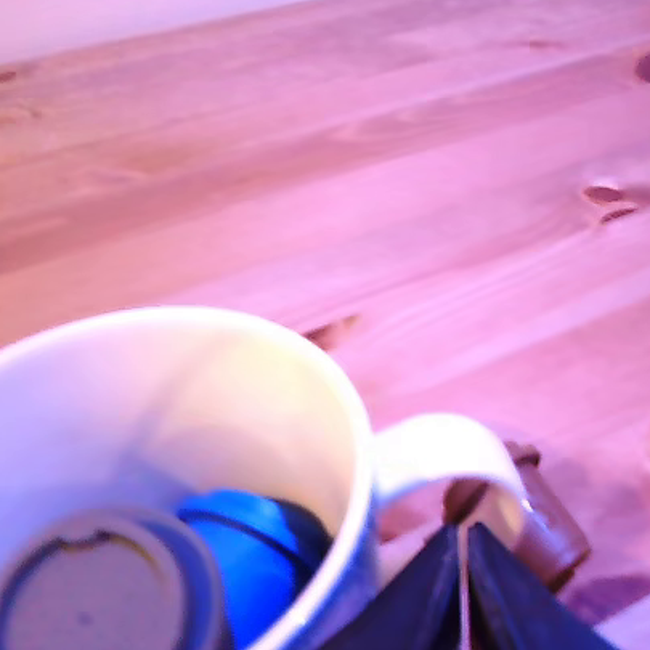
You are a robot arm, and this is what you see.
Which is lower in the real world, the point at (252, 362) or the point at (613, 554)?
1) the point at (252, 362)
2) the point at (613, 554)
2)
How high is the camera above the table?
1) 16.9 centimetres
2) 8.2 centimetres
1)
